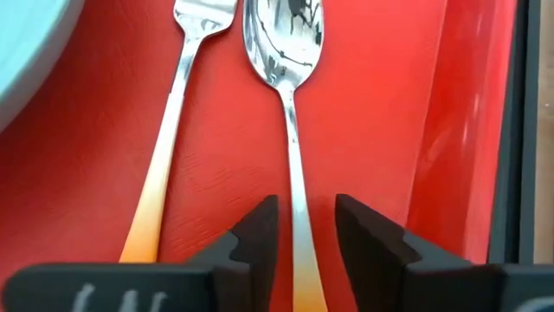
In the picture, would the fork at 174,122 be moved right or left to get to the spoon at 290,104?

right

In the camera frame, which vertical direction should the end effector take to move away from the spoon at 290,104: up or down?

down

